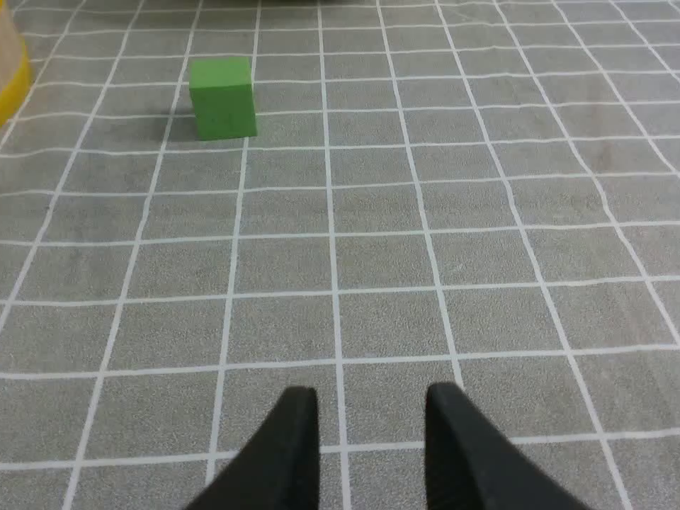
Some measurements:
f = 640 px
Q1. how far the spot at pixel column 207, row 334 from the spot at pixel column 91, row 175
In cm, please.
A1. 14.0 centimetres

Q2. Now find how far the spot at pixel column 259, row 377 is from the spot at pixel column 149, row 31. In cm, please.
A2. 34.5 centimetres

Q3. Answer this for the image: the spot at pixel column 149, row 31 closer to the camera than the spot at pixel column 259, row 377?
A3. nope

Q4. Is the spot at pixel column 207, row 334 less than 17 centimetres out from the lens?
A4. nope

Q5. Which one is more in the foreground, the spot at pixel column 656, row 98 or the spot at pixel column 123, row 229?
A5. the spot at pixel column 123, row 229

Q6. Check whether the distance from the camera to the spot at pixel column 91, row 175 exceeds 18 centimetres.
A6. yep

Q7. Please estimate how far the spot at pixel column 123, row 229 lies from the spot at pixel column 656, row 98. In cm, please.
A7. 34.8 centimetres

